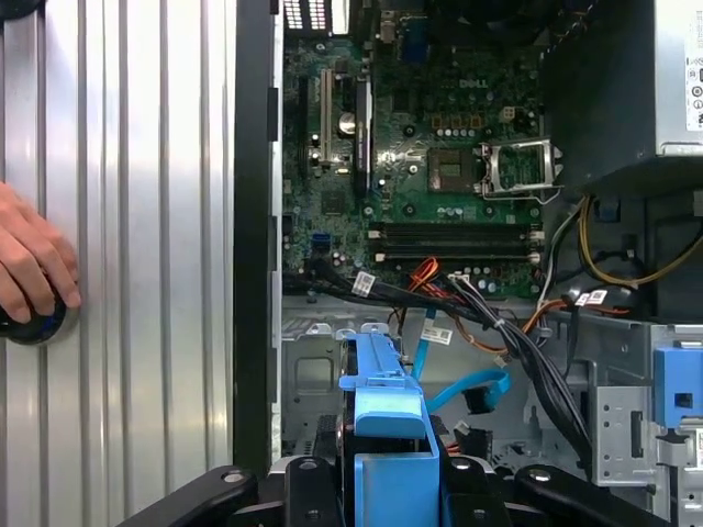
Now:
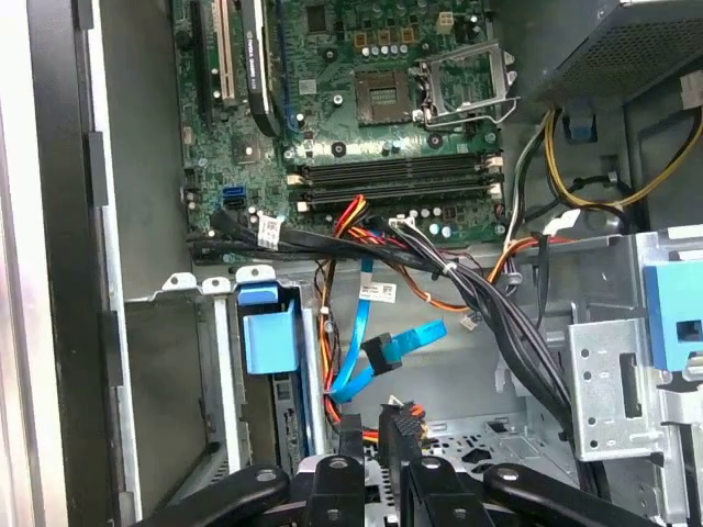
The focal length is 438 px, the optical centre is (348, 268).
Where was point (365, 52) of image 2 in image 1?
[439, 132]
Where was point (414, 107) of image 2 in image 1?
[474, 181]
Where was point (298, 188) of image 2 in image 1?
[375, 240]
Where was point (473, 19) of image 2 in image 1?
[531, 114]
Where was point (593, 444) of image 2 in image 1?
[606, 474]
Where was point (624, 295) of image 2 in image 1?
[637, 366]
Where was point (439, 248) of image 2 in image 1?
[484, 299]
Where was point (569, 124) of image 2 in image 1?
[599, 206]
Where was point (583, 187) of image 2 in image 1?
[606, 259]
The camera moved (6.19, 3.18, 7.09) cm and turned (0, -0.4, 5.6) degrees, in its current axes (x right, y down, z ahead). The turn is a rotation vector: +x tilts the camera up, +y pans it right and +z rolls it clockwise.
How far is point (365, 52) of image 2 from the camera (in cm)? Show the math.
Same point in image 1: (439, 132)
Lens distortion: small
With the camera's turn undone = (439, 132) rotated by (0, 0.4, -5.6) degrees = (428, 123)
Shift in y = 123 − 52 = 71 px
Pixels from centre = 123 − 268 = -145 px
Depth = (focal length × move down − pixels from centre × move ahead) ÷ shift = (438 × 3.18 − (-145) × 7.09) ÷ 71 = (1392.84 − (-1028.05)) ÷ 71 = 2420.89 ÷ 71 = 34.1 cm
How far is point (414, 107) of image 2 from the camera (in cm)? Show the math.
Same point in image 1: (474, 181)
Lens distortion: small
With the camera's turn undone = (474, 181) rotated by (0, 0.4, -5.6) degrees = (468, 169)
Shift in y = 169 − 107 = 62 px
Pixels from centre = 169 − 268 = -99 px
Depth = (focal length × move down − pixels from centre × move ahead) ÷ shift = (438 × 3.18 − (-99) × 7.09) ÷ 62 = (1392.84 − (-701.91)) ÷ 62 = 2094.75 ÷ 62 = 33.8 cm
